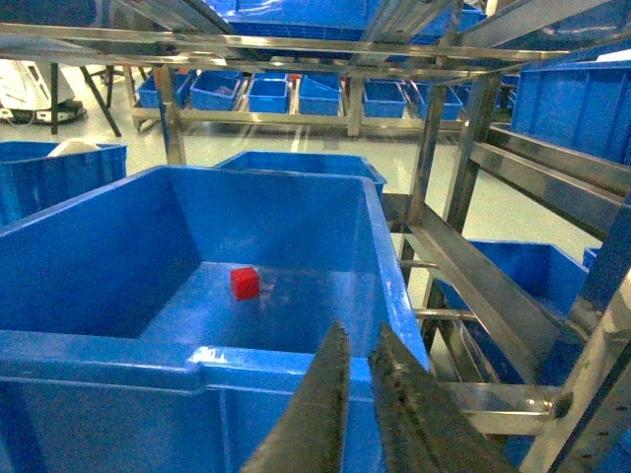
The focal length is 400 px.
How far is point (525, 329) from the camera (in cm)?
55.1
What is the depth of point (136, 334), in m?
0.50
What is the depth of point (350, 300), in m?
0.60
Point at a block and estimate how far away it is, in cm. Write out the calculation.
Location: (245, 282)
Endpoints: (245, 267), (245, 300)
Size in pixels = 300 − 267 = 33 px
Real size ≈ 4.9 cm
Distance = focal length × real size ÷ size in pixels = 400 × 4.9 ÷ 33 = 59.4 cm
